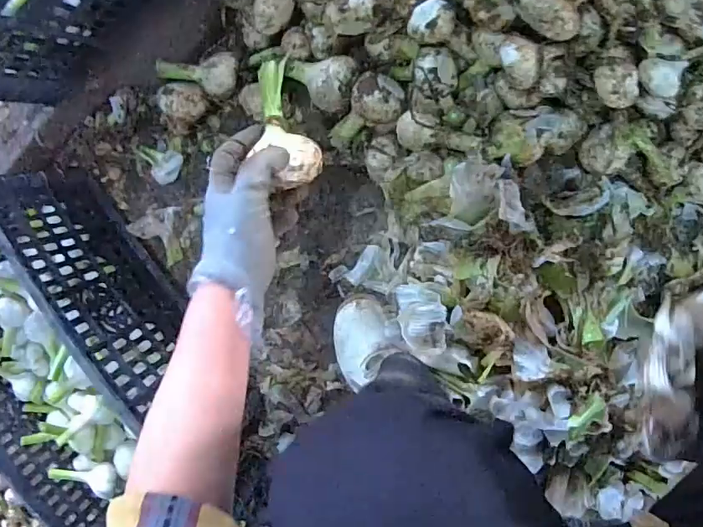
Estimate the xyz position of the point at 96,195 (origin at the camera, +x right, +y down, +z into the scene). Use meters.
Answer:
(-0.364, -0.103, 0.671)

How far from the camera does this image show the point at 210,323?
0.342 m

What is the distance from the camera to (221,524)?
10.94 inches

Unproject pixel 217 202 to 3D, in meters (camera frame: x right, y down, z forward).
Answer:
(-0.101, -0.047, 0.379)

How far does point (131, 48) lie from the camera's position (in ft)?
1.873

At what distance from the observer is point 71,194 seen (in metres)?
0.647

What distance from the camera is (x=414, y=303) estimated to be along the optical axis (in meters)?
0.544

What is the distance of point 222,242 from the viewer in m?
0.359

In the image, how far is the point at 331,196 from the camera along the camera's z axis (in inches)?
24.67

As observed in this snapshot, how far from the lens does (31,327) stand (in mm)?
609

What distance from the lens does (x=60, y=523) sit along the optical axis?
0.557 meters

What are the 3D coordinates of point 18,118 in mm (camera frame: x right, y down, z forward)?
(-474, -216, 602)
